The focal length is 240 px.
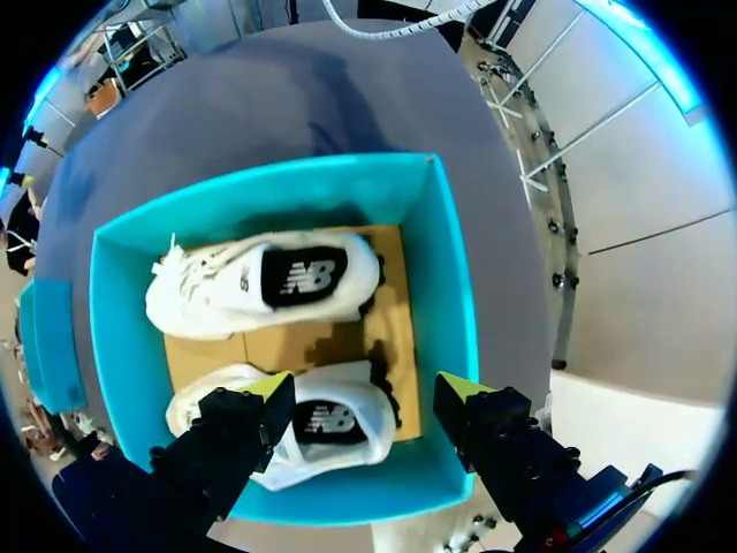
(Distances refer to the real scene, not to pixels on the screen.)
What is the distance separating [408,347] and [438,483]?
166 mm

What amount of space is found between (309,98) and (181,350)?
1.458ft

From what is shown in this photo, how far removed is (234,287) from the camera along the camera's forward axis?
0.18 metres

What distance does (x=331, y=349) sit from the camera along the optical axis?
27.9cm

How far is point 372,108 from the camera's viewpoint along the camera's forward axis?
12.84 inches

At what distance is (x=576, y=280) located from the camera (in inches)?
44.03

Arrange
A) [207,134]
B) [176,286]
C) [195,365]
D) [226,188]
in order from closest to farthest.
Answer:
[226,188]
[176,286]
[195,365]
[207,134]

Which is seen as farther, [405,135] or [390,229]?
[405,135]

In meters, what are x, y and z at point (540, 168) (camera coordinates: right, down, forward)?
(1.010, -0.657, 1.032)

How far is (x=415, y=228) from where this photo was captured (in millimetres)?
241

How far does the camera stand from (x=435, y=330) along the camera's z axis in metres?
0.22

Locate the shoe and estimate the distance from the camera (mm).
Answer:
(329, 422), 224 mm

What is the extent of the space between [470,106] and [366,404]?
509 millimetres

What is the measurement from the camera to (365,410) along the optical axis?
17.7cm

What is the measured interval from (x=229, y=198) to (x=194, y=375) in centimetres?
24.8

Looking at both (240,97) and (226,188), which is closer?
(226,188)

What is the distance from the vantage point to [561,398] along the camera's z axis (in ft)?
2.83

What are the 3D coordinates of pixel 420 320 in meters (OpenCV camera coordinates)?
(0.059, 0.042, 0.259)
